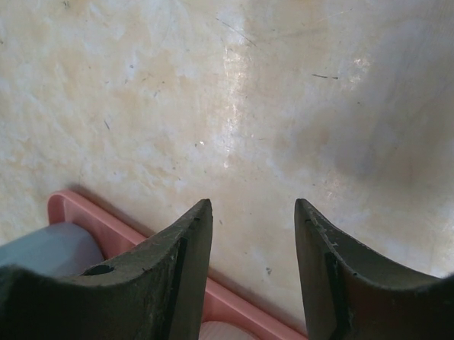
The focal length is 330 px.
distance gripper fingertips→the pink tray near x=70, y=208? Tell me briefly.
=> 23.3 centimetres.
